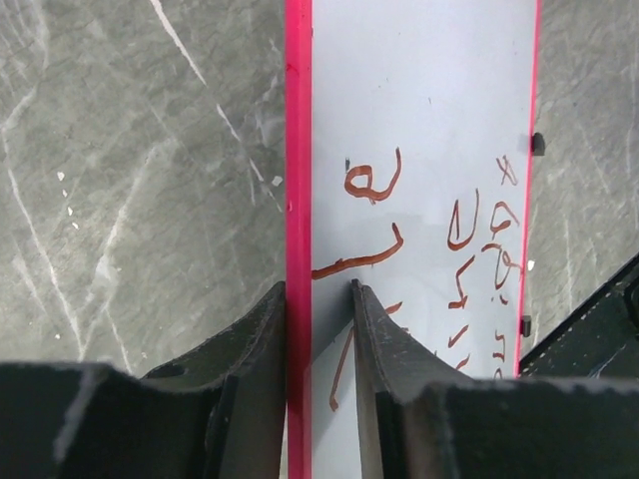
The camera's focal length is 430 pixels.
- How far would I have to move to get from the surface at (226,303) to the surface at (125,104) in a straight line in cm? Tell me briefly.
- roughly 13.9 cm
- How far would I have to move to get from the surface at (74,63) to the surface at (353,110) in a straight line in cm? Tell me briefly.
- roughly 19.9 cm
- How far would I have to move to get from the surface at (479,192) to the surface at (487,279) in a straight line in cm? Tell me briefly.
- roughly 5.9 cm
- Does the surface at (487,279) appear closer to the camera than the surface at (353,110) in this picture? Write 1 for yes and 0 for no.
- 0
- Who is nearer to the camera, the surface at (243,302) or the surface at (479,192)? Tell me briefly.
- Going with the surface at (479,192).
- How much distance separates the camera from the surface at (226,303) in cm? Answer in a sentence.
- It's roughly 29.5 cm from the lens.
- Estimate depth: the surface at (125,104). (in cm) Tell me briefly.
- Close to 26.4 cm.
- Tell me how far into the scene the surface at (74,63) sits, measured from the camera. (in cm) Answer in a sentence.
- The surface at (74,63) sits about 25.4 cm away.
